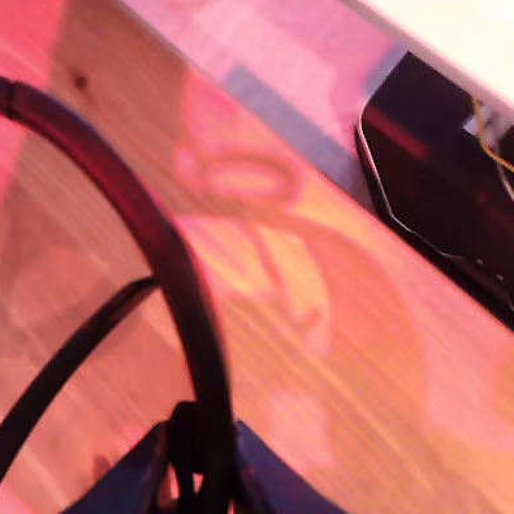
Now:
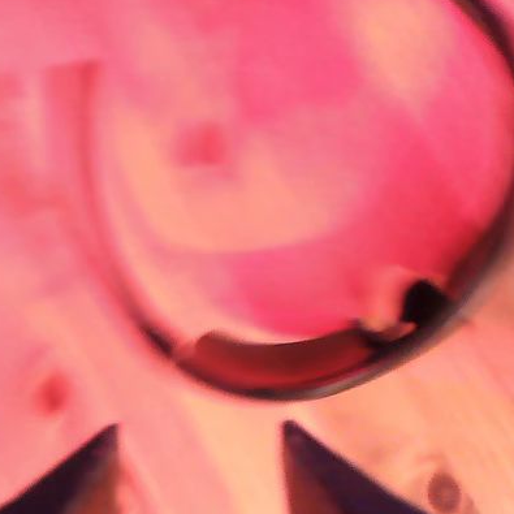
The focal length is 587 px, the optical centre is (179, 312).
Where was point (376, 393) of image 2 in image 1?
out of view
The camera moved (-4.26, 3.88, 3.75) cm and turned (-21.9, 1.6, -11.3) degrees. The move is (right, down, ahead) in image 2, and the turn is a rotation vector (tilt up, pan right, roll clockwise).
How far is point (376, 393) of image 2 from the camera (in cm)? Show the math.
Same point in image 1: out of view, so can't triangulate
Depth ≈ 22.4 cm
